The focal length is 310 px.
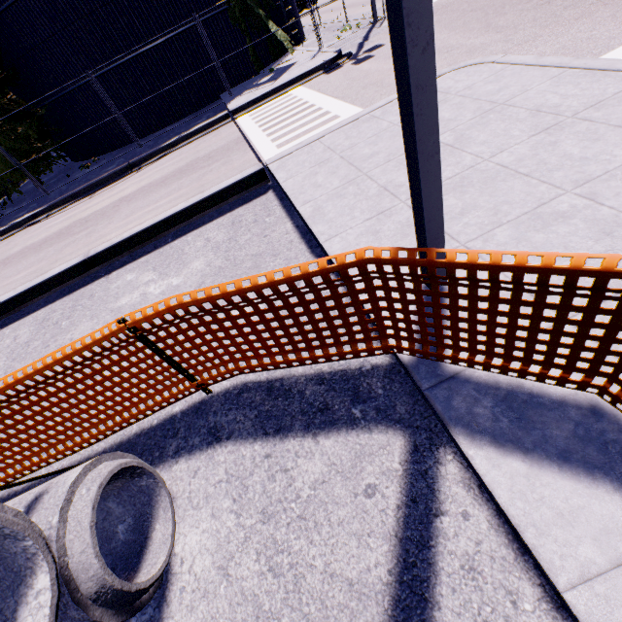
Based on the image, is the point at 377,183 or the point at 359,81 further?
the point at 359,81

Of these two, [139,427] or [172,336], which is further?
[139,427]

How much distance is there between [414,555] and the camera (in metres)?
1.95

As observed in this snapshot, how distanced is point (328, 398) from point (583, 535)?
5.94ft

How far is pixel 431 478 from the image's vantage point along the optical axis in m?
2.18

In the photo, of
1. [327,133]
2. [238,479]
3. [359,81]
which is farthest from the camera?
[359,81]

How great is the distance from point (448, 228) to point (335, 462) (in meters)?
2.79

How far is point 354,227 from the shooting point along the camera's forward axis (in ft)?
13.9

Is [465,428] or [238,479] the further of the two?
[238,479]

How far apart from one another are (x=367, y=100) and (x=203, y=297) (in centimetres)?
848

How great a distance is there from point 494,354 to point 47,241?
13.0 meters

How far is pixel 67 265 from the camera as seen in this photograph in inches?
281

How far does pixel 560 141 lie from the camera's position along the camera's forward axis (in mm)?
3926

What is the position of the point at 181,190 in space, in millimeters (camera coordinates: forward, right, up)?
(8812, -3676, 3401)

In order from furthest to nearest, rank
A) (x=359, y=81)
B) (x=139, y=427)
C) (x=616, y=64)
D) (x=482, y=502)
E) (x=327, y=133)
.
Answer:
(x=359, y=81) > (x=327, y=133) > (x=616, y=64) > (x=139, y=427) > (x=482, y=502)

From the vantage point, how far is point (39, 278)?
7.23 metres

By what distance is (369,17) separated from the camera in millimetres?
16188

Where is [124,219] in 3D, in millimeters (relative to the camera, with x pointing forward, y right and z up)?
(8906, -5330, 2630)

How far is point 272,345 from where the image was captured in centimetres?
290

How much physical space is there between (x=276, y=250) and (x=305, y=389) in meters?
3.03

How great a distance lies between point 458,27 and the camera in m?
9.99

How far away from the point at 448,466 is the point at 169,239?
7.28 meters

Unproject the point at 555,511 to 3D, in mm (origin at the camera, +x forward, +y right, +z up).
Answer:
(1755, 1379, -1132)
